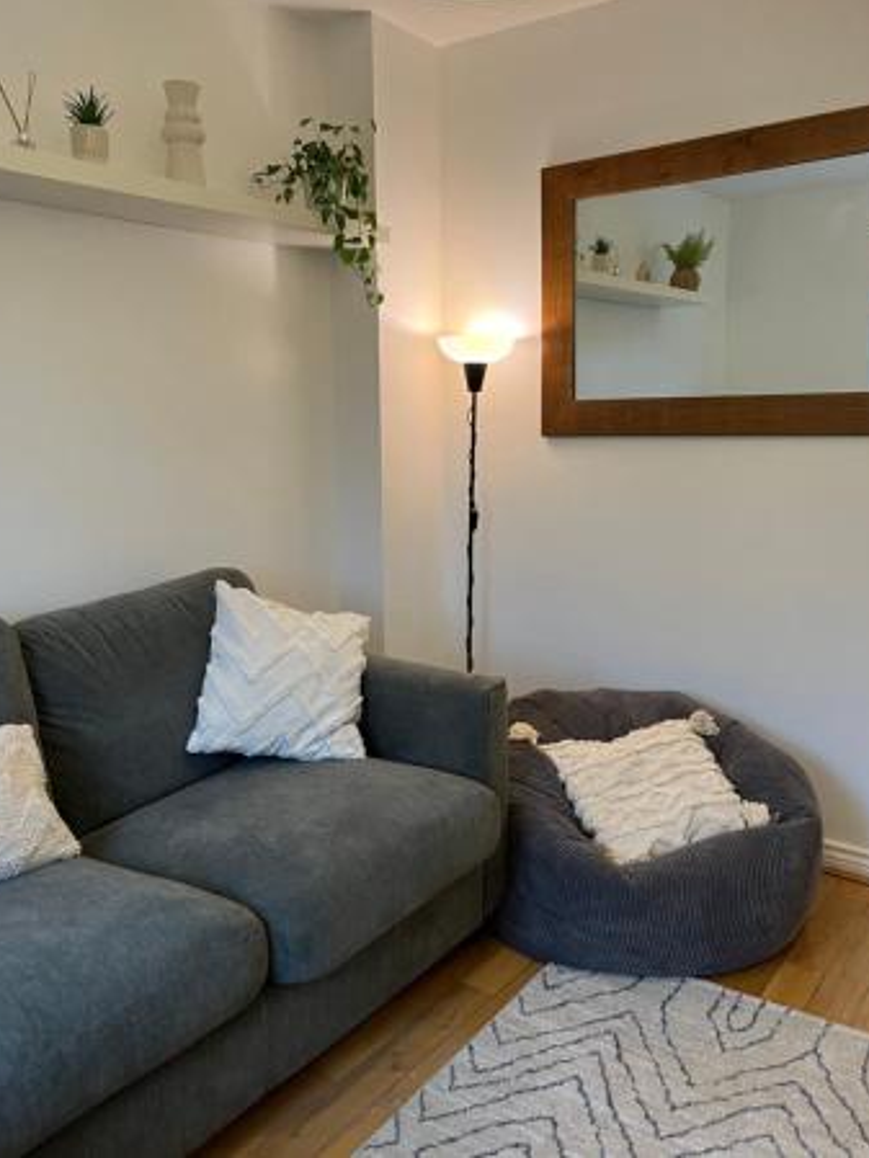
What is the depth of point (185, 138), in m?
2.633
